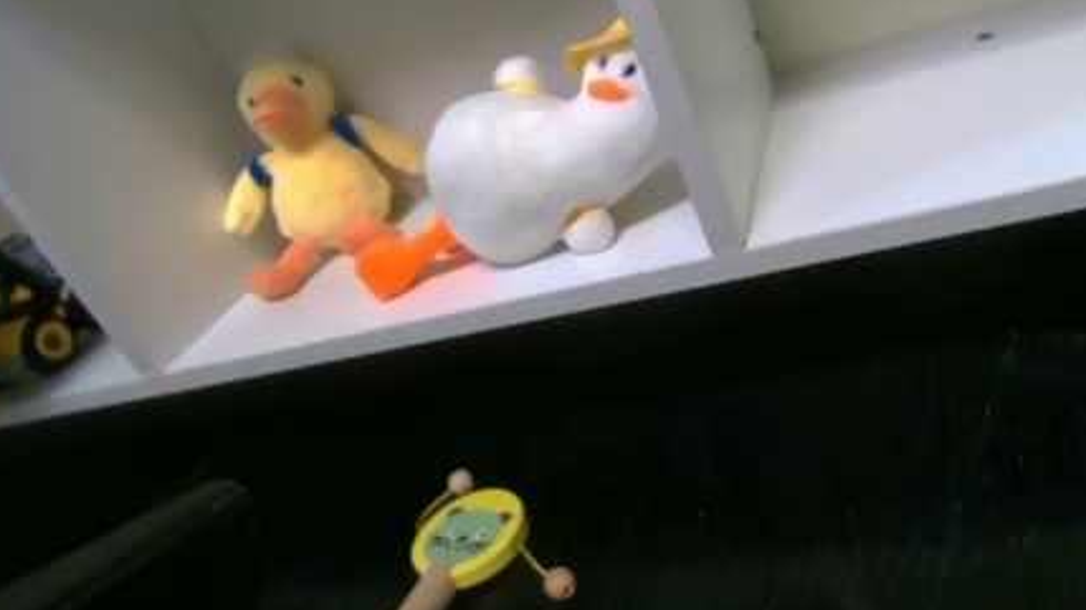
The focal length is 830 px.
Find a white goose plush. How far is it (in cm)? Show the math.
Location: (537, 155)
Endpoints: (474, 97), (531, 257)
Span in pixels = √((531 - 474)² + (257 - 97)²) = 170 px
Physical span ≈ 7.4 cm
Depth = focal length · physical span / span in pixels = 830 · 7.4 / 170 = 36.1 cm
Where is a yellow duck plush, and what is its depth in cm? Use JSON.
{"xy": [322, 180], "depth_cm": 45.9}
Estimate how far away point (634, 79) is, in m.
0.338
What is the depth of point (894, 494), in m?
0.307
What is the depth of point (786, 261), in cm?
31.4
